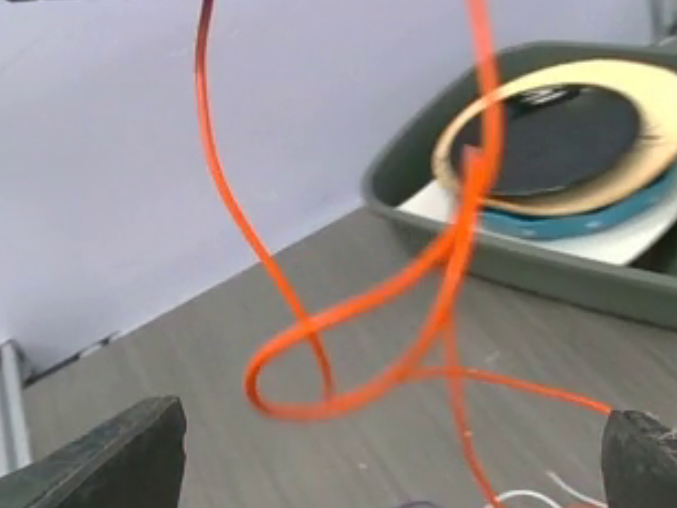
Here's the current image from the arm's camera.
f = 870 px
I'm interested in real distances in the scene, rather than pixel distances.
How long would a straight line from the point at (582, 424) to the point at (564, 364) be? Around 5.4 cm.
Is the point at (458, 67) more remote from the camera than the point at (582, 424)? Yes.
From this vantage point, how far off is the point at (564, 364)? Around 57.0 cm.
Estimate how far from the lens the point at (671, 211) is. Around 59.0 cm.
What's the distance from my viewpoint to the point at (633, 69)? Around 68.8 cm.
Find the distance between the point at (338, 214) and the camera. Around 86.9 cm.
